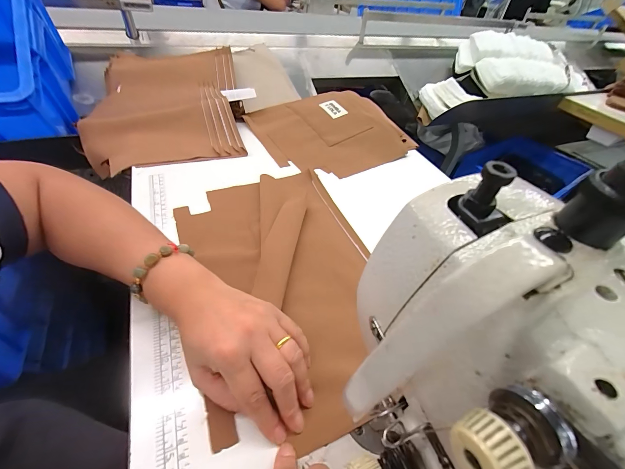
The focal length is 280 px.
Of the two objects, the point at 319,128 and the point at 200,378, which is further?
the point at 319,128

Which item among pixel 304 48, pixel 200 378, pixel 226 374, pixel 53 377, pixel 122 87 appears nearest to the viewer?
pixel 226 374

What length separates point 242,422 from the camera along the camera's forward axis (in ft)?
0.773

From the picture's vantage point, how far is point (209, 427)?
23.2 centimetres

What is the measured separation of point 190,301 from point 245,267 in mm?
95

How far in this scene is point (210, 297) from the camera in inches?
10.13

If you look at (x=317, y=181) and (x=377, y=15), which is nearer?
(x=317, y=181)

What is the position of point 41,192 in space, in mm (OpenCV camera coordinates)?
(-266, -42, 273)

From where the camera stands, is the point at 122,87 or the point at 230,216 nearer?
the point at 230,216

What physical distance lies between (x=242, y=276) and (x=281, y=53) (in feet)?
2.704

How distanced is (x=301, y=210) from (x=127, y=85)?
565 mm

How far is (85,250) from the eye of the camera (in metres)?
0.274

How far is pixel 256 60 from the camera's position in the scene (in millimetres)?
822

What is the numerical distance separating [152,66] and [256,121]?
33.9 cm

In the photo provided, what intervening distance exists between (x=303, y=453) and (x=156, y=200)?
0.368m

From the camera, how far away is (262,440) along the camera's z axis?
22.9 cm

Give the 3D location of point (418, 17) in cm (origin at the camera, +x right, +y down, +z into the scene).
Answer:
(38.1, -78.1, 100.2)

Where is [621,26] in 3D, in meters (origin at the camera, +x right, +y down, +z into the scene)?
(1.558, -1.047, 1.400)

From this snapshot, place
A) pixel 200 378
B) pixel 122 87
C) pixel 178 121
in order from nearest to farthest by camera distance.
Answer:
pixel 200 378
pixel 178 121
pixel 122 87

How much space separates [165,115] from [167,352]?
46.2 centimetres

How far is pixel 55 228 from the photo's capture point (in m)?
0.273

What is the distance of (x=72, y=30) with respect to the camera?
684 mm

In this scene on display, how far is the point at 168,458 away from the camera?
0.215 metres
